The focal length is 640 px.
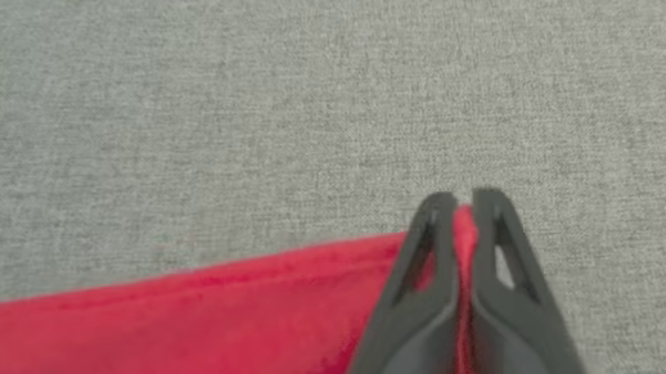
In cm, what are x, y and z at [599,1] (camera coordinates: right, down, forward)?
(9.3, -6.5, 20.9)

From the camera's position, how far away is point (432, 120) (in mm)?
191

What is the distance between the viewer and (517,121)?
0.616 ft

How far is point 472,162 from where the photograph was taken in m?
0.183

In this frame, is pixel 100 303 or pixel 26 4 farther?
pixel 26 4

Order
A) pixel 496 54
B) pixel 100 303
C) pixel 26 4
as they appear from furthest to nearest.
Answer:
pixel 26 4 → pixel 496 54 → pixel 100 303

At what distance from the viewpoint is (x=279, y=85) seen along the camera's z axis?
8.01 inches

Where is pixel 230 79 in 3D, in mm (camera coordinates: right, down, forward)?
(-31, -34, 207)

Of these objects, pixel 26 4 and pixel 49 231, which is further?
pixel 26 4

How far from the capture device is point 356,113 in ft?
0.640

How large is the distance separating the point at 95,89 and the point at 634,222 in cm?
16.8

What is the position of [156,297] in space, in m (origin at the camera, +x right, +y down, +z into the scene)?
(-0.044, 0.028, 0.171)

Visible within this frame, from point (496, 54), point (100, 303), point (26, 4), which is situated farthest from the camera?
point (26, 4)

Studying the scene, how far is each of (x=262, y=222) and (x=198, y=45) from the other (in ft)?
0.229

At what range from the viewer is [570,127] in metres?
0.185

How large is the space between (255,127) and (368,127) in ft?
0.111

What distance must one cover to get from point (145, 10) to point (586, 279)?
167 millimetres

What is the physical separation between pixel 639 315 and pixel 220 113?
134mm

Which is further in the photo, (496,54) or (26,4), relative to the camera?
(26,4)

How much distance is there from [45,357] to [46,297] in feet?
0.052

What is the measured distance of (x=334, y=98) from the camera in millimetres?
199

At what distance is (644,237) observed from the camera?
0.550 ft

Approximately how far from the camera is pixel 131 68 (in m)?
0.213
